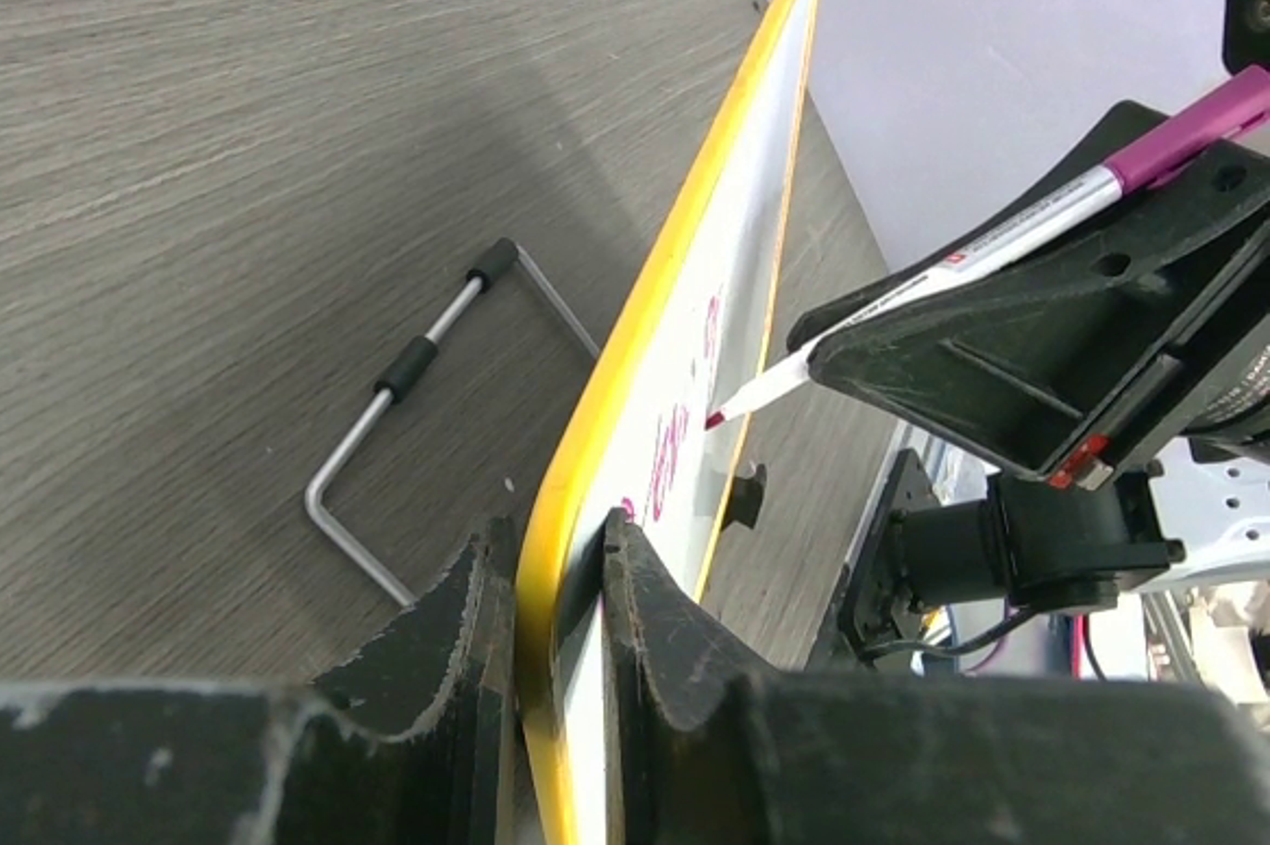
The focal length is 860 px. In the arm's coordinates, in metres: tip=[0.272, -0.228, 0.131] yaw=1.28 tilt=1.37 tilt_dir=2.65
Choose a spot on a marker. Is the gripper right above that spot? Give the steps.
Marker: pixel (1229, 112)
Spot straight below the gripper: (231, 631)
Gap right in the image ≈ 0.140 m
Gap up in the image ≈ 0.122 m
Image right, in the arm's axes = (cos(yaw), sin(yaw)) = (cos(1.28), sin(1.28)) = (0.287, 0.958)
Image up, in the arm's axes = (-sin(yaw), cos(yaw)) = (-0.958, 0.287)
Move = gap right × image right + gap up × image up = 0.140 × (0.287, 0.958) + 0.122 × (-0.958, 0.287) = (-0.077, 0.169) m
New position = tip + move = (0.272, -0.228) + (-0.077, 0.169) = (0.195, -0.059) m
Distance to move = √((-0.077)² + 0.169²) = 0.186 m
Lined up (within 0.02 m)? 0.186 ≥ 0.02, so no
